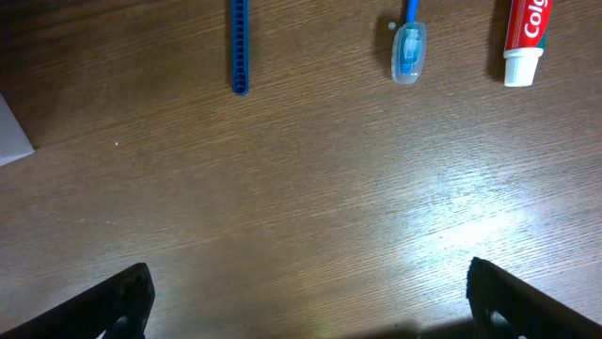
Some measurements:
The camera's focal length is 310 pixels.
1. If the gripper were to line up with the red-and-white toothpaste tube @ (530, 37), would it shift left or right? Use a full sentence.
Relative to the gripper, the red-and-white toothpaste tube @ (530, 37) is on the right.
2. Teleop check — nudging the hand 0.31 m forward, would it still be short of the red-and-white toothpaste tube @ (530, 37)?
No
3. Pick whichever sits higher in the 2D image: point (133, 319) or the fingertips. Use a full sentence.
The fingertips are higher in the 2D image.
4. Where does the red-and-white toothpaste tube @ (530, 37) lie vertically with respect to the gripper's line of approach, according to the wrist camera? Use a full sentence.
The TCP, moving up or down in the tool frame to center on the red-and-white toothpaste tube @ (530, 37), needs to go 0.067 m up.
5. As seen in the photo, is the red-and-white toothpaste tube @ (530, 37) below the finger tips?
No.
